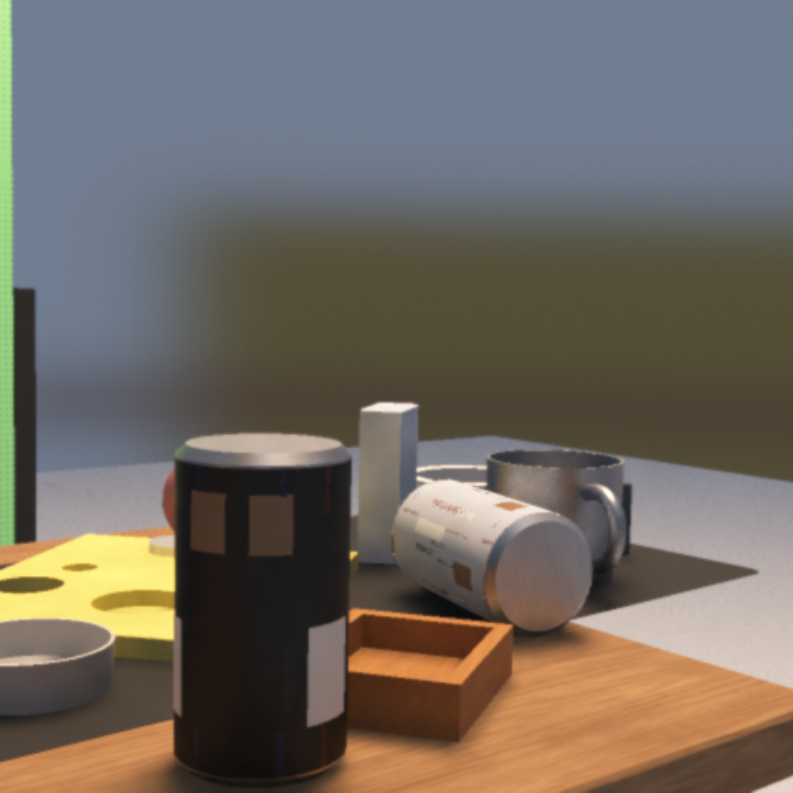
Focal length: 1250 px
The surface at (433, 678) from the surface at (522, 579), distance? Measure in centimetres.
roughly 14.7 centimetres
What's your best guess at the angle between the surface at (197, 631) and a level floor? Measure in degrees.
roughly 90°
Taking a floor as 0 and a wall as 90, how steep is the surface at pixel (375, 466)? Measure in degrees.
roughly 90°
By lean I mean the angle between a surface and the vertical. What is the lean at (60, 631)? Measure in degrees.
roughly 2°
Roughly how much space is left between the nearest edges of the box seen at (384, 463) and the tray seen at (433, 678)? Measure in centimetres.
roughly 20.2 centimetres
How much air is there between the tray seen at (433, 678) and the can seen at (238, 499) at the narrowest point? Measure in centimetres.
roughly 0.9 centimetres
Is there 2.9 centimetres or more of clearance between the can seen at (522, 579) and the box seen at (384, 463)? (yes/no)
yes
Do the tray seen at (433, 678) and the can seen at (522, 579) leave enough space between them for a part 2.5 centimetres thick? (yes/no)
yes
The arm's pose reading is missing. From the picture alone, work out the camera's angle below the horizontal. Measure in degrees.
roughly 5°
